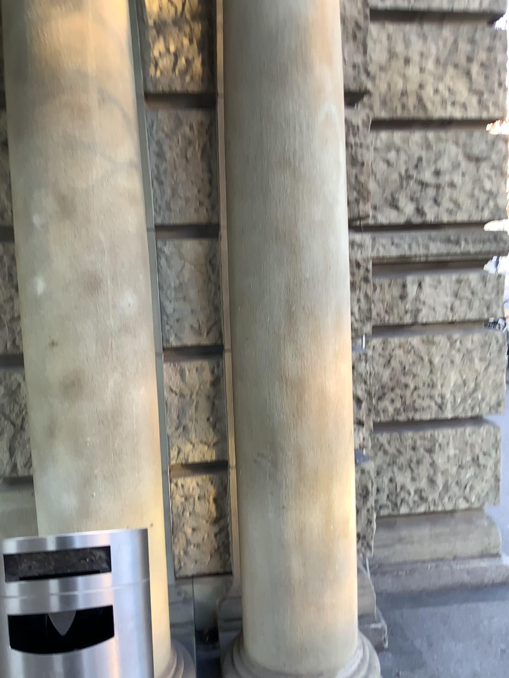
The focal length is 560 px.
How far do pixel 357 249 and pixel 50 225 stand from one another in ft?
5.42

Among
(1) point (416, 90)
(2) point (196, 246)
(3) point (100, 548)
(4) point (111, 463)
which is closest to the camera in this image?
(3) point (100, 548)

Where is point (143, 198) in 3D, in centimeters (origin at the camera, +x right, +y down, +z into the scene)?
(-35, -43, 181)

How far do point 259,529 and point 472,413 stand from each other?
5.33 feet

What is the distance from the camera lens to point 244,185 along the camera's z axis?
1751 millimetres

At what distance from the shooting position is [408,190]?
9.26ft

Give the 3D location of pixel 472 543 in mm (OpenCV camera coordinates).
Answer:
(1193, 1155, 3068)

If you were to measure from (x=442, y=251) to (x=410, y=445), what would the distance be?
103 centimetres

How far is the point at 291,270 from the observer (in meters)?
1.72

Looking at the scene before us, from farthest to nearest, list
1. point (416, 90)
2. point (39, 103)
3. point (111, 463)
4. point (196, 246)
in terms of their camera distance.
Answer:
1. point (416, 90)
2. point (196, 246)
3. point (111, 463)
4. point (39, 103)

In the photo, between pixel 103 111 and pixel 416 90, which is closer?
pixel 103 111

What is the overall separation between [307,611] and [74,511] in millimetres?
822

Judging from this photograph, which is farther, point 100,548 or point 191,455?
point 191,455

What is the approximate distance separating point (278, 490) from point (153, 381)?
535 millimetres

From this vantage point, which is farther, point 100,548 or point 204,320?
point 204,320

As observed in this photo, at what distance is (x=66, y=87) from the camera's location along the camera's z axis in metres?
1.59

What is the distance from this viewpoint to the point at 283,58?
5.44ft

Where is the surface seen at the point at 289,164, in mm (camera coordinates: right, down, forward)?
(107, -504, 1690)

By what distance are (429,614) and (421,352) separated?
1.31 meters

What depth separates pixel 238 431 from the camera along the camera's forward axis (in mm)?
1864

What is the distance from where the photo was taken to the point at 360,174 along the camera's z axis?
2.81 m

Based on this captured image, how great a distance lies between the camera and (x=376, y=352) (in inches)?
114

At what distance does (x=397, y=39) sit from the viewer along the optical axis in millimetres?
2725
